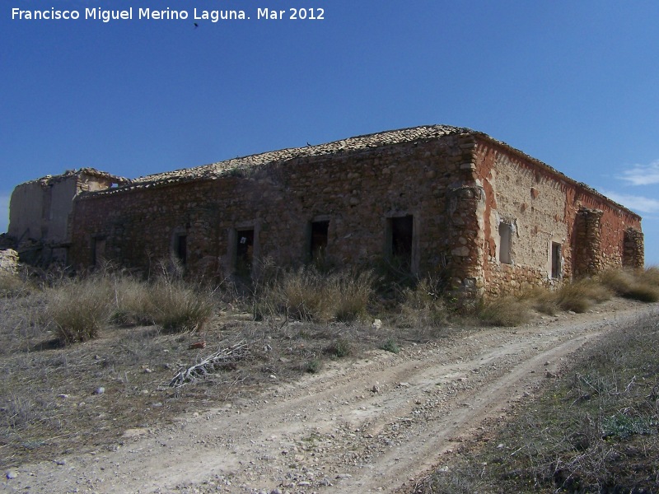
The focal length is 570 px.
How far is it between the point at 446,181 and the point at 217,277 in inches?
252

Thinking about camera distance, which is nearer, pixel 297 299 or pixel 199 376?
pixel 199 376

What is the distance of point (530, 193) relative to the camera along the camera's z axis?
13.0m

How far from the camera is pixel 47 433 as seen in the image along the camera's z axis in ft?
16.4

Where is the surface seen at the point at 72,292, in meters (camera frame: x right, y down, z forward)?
(-4.17, 0.74, 9.28)

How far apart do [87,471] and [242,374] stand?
2.39 meters

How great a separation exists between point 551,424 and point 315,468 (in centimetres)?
185

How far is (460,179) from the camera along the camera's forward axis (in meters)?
10.9

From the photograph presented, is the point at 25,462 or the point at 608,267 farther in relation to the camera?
the point at 608,267

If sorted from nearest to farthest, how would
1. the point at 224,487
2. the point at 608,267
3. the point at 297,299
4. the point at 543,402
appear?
the point at 224,487 < the point at 543,402 < the point at 297,299 < the point at 608,267

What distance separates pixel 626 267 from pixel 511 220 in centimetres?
782

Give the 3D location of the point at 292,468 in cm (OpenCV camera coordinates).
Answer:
(-29, 172, 445)

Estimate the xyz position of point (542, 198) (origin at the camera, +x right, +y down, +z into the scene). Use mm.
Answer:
(5064, -1166, 13633)

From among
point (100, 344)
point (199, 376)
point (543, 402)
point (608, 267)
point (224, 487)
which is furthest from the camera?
point (608, 267)

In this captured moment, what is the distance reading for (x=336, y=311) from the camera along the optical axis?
9.53 meters

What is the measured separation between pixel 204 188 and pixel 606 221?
12.1 meters

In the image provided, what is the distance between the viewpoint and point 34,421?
205 inches

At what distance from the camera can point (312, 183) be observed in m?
13.0

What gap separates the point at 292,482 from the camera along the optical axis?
421cm

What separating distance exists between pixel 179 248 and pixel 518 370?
10861mm

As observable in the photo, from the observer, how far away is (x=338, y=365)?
7039 mm

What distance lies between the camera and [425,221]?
36.8ft
